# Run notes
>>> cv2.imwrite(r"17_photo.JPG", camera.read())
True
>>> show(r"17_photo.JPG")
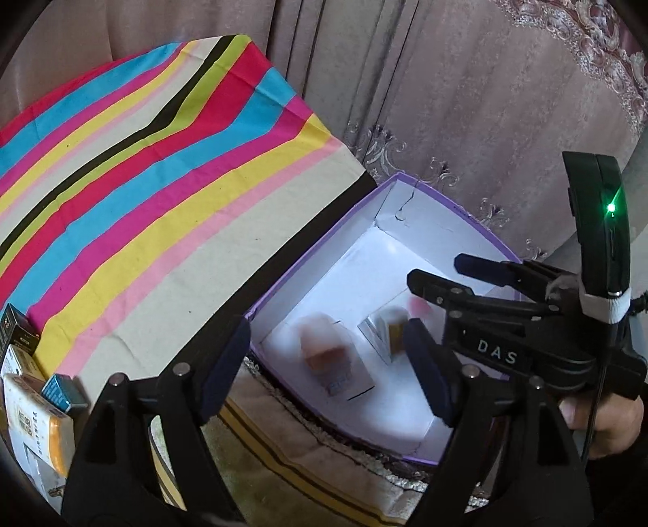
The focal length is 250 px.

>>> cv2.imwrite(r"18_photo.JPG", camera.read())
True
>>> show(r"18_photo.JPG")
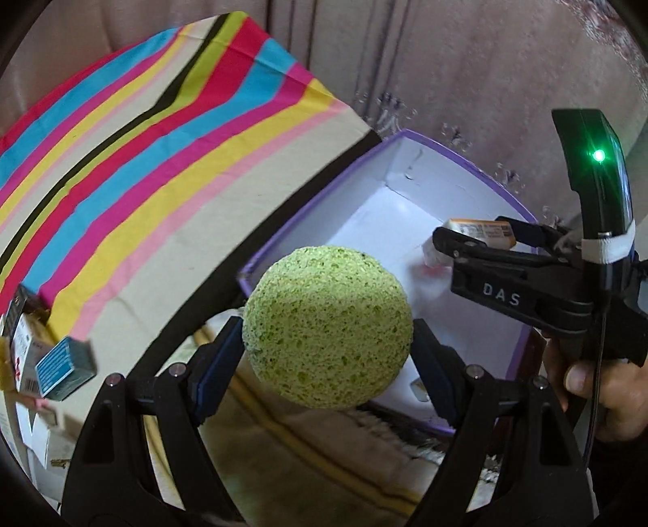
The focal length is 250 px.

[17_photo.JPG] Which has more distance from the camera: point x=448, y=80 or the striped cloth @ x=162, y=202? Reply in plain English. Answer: The farther one is point x=448, y=80.
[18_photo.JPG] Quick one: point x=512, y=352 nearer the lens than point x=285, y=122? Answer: yes
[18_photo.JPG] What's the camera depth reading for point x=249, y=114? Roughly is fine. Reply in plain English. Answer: It's 308 mm away.
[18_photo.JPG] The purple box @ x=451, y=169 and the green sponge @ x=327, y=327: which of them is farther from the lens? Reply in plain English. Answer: The purple box, I'd say.
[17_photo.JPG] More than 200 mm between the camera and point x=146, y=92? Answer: yes
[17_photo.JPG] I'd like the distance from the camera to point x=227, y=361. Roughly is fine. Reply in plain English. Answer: It's 84 mm away.
